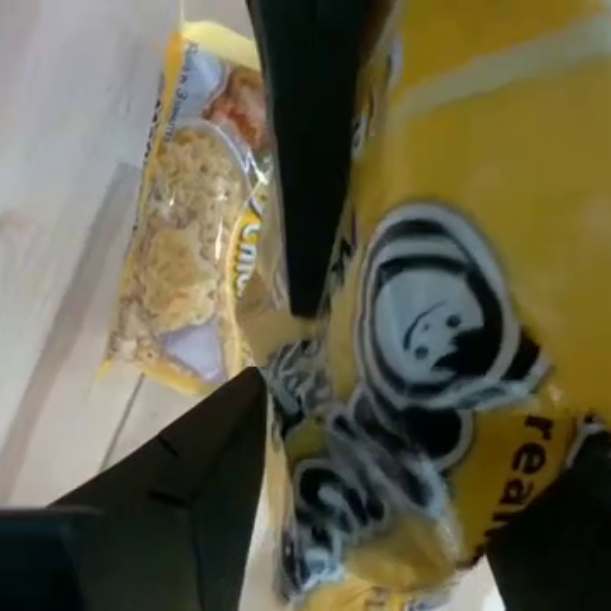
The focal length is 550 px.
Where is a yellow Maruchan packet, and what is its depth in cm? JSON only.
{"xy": [530, 308], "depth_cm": 6.9}
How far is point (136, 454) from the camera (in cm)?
7.1
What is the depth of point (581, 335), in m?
0.07
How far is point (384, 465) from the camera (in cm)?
7.9
